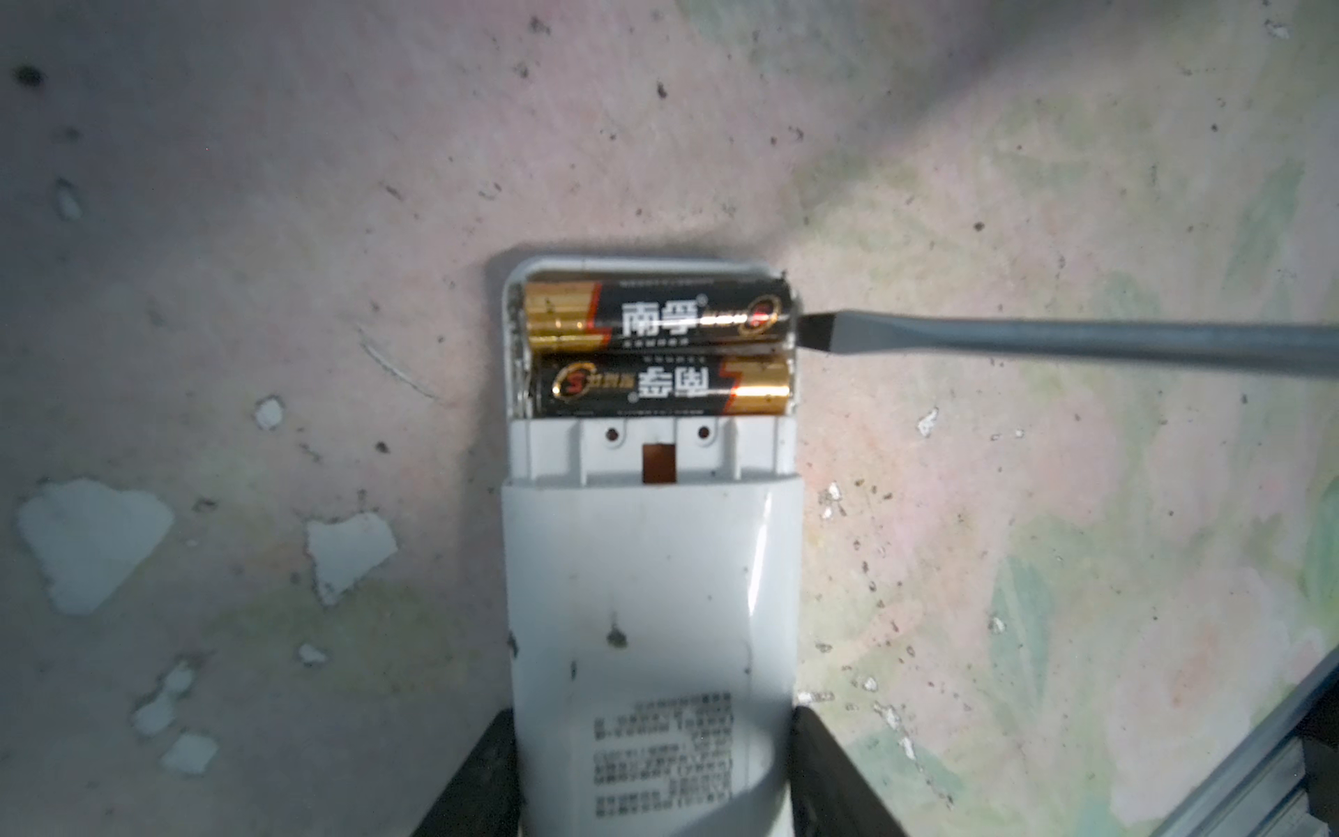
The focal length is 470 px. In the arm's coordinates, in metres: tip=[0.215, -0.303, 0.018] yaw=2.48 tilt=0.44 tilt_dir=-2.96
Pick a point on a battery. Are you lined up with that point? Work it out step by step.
Battery: at (588, 315)
Where the gripper would land: (647, 729)
Error right in the picture ≈ -0.012 m
Error up in the picture ≈ 0.073 m
Picture right, in the arm's axes = (cos(yaw), sin(yaw)) = (cos(2.48), sin(2.48)) = (-0.789, 0.614)
Picture up, in the arm's axes = (-sin(yaw), cos(yaw)) = (-0.614, -0.789)
Move = error right × picture right + error up × picture up = -0.012 × (-0.789, 0.614) + 0.073 × (-0.614, -0.789) = (-0.035, -0.065) m
Target = tip + move = (0.215, -0.303) + (-0.035, -0.065) = (0.180, -0.368) m
Distance to move = √((-0.035)² + (-0.065)²) = 0.074 m
Lined up (within 0.02 m)? 0.074 ≥ 0.02, so no
